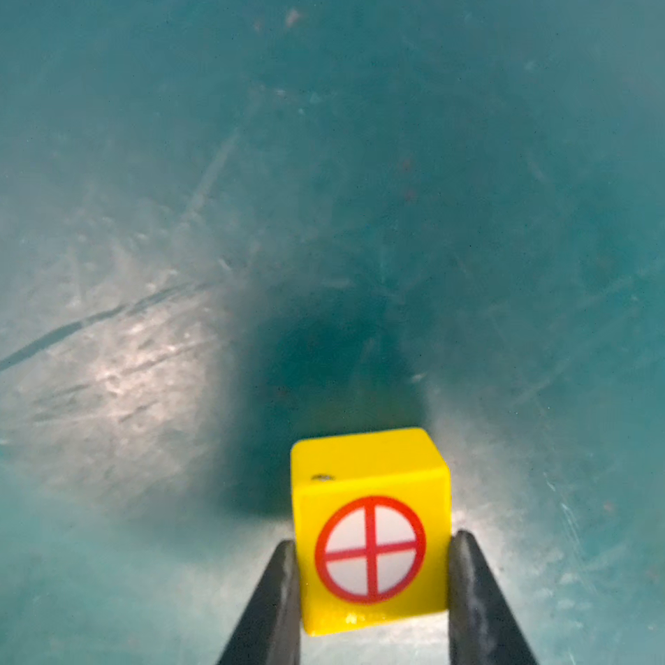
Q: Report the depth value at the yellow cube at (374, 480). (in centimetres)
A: It's 8.2 cm away.
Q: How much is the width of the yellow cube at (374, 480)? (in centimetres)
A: 2.7 cm wide.
